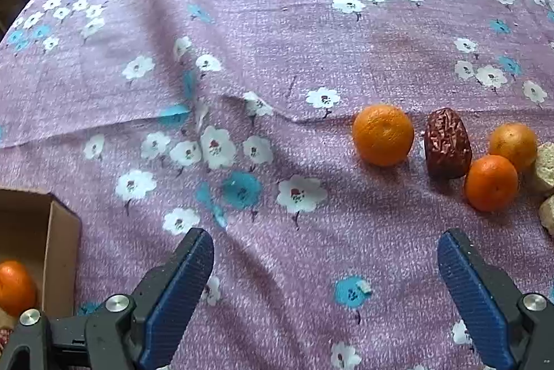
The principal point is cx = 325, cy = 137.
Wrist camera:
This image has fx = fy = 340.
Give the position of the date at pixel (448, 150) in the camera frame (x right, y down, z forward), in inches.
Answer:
(2.7, 0.2, 7.2)
